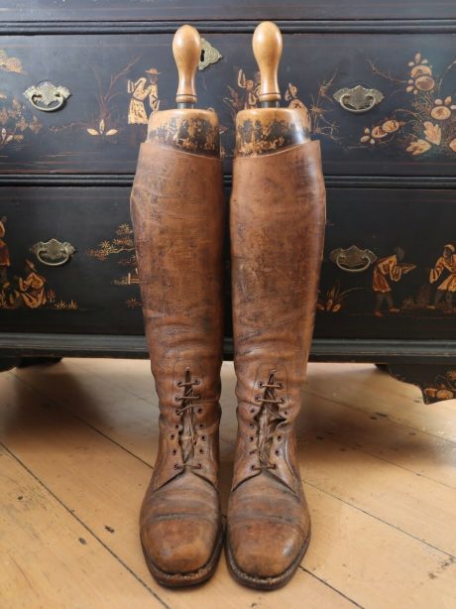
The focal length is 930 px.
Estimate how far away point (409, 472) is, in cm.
119.0
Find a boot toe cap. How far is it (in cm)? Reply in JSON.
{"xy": [266, 548], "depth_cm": 95.5}
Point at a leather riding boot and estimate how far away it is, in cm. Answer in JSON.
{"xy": [271, 332], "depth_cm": 106.1}
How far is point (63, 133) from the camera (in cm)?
115.5
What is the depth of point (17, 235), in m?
1.187
